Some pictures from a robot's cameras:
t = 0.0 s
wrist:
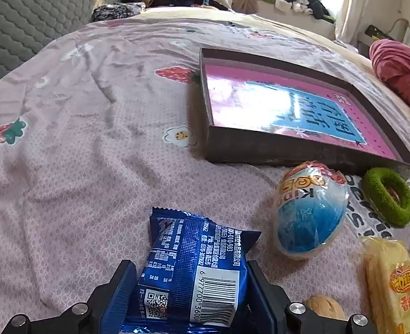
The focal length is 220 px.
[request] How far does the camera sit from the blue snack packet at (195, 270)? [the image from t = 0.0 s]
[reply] ~9.8 centimetres
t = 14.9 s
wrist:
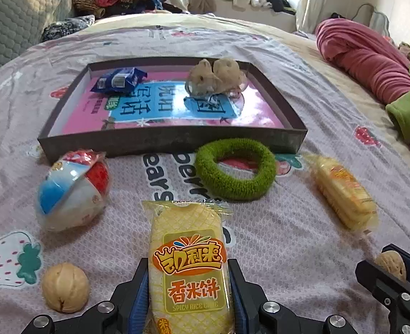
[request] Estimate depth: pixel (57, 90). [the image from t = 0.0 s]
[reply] ~25.6 centimetres
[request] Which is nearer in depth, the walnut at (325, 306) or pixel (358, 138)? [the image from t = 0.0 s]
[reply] the walnut at (325, 306)
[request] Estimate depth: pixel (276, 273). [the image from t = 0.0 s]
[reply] ~12.2 centimetres
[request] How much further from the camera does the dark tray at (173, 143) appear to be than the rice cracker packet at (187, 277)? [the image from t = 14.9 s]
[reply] ~13.1 centimetres
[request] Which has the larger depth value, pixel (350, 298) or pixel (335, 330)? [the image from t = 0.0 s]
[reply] pixel (350, 298)
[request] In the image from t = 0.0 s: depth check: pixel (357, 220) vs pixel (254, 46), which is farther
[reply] pixel (254, 46)
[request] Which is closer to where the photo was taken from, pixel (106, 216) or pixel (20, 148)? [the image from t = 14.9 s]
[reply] pixel (106, 216)
